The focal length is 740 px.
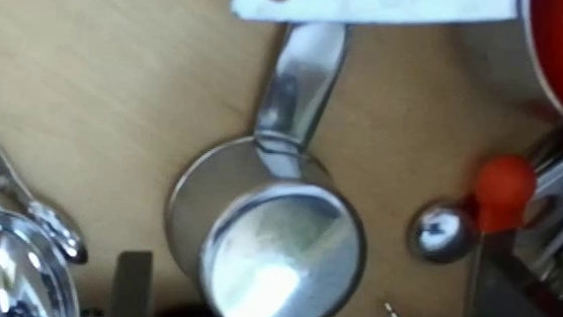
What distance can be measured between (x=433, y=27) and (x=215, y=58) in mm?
66

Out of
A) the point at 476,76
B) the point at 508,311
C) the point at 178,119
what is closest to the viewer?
the point at 508,311

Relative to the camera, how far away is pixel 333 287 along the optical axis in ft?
0.688

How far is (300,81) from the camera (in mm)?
217

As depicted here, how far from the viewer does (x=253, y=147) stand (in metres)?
0.216

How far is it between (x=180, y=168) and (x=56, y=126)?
3.8 centimetres

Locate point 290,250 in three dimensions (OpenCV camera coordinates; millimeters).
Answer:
(2, 25, 202)

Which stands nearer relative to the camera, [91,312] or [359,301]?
[91,312]

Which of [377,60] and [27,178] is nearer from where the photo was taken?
[27,178]

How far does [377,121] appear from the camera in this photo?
233 millimetres

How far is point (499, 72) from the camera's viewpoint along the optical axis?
0.224 metres

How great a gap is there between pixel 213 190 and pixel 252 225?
17mm

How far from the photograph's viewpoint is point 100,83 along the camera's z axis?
20.2 centimetres

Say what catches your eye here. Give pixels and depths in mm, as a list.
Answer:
- metal measuring cup (283, 258): 203 mm
- drawer (89, 31): 198 mm

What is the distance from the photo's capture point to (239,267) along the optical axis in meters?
0.200

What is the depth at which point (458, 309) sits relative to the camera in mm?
261

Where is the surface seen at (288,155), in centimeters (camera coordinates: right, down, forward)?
(0.1, -0.1, 21.5)

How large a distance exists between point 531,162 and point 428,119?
0.038m
